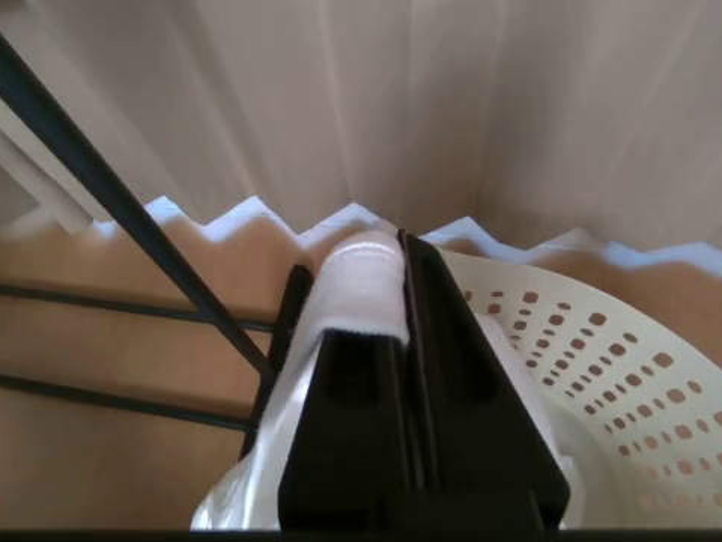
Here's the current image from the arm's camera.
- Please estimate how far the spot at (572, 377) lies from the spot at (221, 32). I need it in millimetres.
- ~576 mm
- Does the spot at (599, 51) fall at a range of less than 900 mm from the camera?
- Yes.
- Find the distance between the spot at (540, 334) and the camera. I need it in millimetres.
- Roughly 567 mm.
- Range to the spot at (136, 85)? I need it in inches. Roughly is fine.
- About 25 in from the camera.
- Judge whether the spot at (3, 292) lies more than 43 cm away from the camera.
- Yes.
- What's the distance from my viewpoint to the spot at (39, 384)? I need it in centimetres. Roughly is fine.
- About 81 cm.
